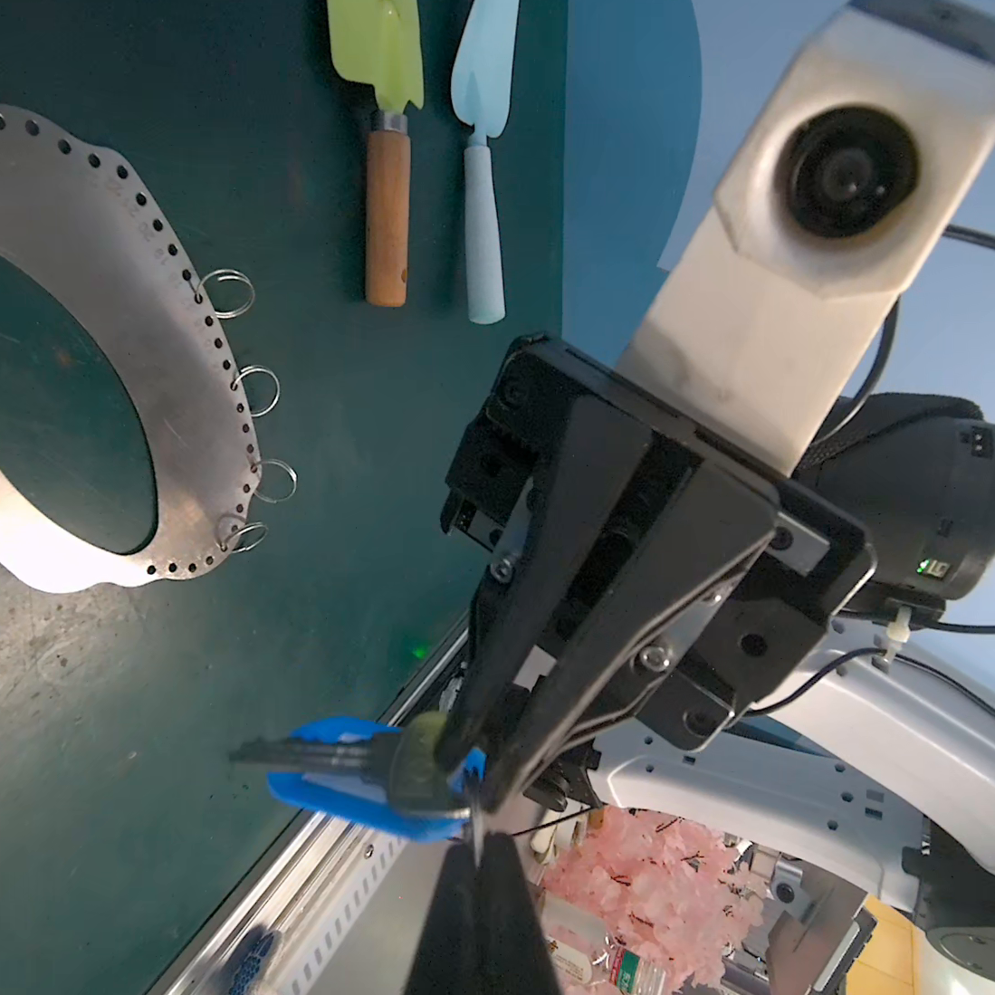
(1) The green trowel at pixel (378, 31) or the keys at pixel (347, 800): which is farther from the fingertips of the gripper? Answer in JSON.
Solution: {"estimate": "green trowel"}
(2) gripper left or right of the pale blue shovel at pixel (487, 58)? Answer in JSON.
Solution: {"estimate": "left"}
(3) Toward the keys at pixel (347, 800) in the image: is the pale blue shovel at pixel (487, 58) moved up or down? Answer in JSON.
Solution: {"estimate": "down"}
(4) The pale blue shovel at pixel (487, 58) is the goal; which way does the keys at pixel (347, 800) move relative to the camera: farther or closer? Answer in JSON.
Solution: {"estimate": "farther"}
